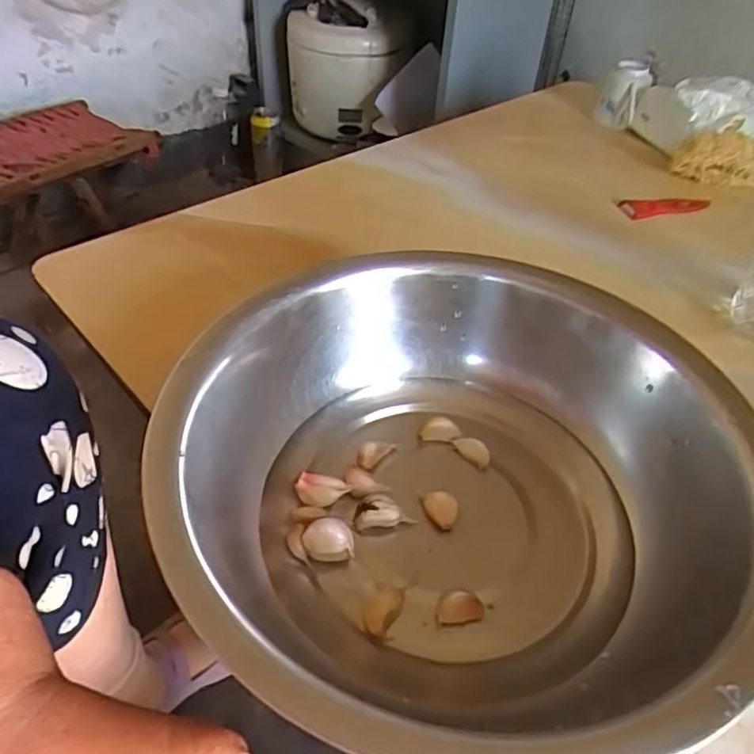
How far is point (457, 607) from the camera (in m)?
0.297
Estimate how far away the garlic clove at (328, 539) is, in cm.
31.6
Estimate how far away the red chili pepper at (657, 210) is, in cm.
61.8
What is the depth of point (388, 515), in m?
0.329
